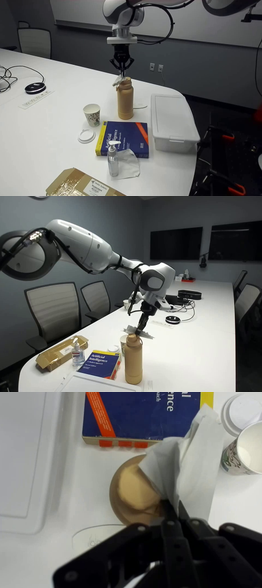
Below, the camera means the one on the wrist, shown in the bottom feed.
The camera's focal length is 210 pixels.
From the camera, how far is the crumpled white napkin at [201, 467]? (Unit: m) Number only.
0.164

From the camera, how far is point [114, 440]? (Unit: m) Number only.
0.401

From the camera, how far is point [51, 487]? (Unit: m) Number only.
0.325

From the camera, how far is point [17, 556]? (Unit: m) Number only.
0.433

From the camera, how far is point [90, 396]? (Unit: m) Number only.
0.395

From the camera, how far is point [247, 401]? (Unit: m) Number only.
0.411

